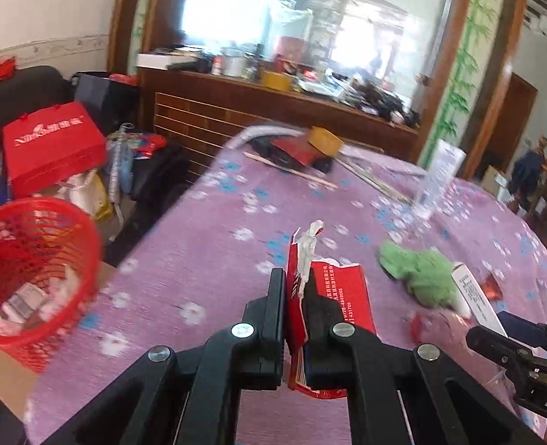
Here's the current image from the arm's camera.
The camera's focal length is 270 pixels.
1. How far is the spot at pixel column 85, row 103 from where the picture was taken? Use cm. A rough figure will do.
About 82 cm from the camera.
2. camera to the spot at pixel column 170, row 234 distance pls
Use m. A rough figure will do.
Close to 0.32 m.
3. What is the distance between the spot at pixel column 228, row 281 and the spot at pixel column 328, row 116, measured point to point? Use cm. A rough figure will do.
Straight line: 76 cm.
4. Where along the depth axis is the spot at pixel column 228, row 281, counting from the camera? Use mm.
It's about 282 mm away.
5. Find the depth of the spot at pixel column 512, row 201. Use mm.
That's 2208 mm.
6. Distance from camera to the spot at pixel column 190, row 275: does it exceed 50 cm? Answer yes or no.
no
